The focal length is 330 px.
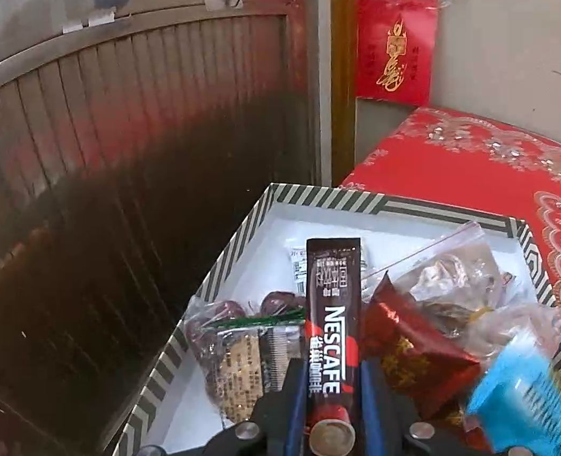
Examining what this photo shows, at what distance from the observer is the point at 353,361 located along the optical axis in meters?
0.114

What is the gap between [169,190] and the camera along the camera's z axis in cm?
40.4

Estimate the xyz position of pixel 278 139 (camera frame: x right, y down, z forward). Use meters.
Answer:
(-0.008, -0.170, 0.612)

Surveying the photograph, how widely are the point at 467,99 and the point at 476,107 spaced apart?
2.6cm

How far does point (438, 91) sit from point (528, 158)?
11.14 inches

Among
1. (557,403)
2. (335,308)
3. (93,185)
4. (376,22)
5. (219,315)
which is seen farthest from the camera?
(376,22)

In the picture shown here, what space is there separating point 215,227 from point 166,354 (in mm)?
356

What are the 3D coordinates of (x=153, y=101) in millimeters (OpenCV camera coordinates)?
(-150, -150, 342)

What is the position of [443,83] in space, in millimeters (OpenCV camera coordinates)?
(337, -335, 605)

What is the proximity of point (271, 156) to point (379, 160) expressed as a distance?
10.08 inches

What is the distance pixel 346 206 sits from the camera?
27.1 centimetres

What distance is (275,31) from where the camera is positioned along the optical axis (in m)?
0.492

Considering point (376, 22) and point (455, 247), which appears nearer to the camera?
point (455, 247)

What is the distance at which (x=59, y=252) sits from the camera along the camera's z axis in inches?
10.84

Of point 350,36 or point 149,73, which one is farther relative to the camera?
point 350,36

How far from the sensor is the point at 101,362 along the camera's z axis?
13.09 inches

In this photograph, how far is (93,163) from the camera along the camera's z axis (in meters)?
0.294

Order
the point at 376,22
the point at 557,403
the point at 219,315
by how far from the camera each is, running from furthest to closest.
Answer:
the point at 376,22, the point at 219,315, the point at 557,403

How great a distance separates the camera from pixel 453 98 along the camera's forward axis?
2.002 ft

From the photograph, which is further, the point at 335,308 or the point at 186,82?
the point at 186,82

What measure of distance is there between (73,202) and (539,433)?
380mm

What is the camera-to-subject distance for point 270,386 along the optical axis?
0.412 ft

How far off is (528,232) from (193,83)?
1.327 feet
